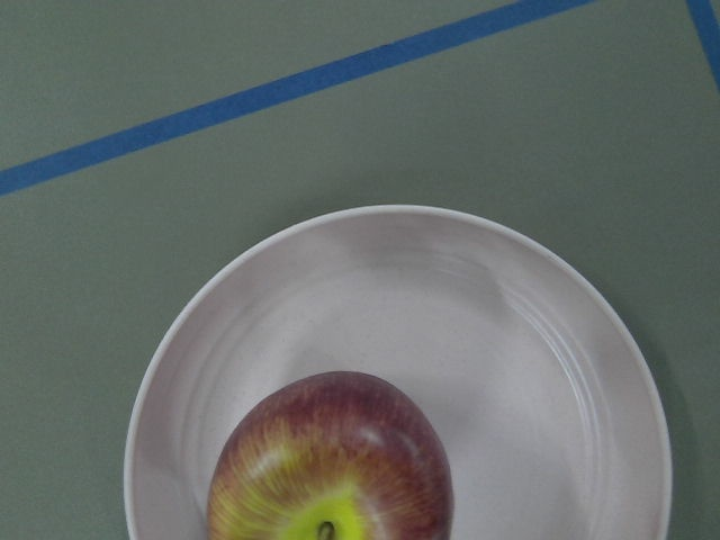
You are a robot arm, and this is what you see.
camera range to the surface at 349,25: 223 mm
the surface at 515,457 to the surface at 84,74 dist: 240 mm
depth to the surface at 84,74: 221 mm
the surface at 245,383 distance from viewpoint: 210 mm
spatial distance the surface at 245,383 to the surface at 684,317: 183 mm
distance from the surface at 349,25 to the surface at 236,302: 126 mm
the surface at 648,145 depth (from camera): 220 mm
